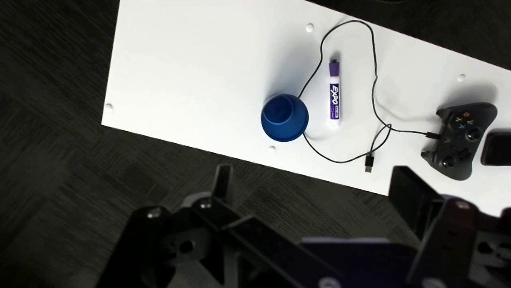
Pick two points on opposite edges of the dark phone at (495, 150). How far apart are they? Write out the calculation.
True span ≈ 7.0 cm
Opposite edges: (495, 131), (495, 165)
Span in the image = 165 - 131 = 34 px
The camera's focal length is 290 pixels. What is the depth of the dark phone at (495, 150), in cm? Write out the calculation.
Depth = focal length * true span / span in the image = 290 * 7.0 / 34 = 59.7 cm
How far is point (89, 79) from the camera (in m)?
1.11
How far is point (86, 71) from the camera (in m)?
1.10
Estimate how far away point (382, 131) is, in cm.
55.9
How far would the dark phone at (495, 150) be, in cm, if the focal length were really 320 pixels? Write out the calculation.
Depth = focal length * true span / span in the image = 320 * 7.0 / 34 = 65.9 cm
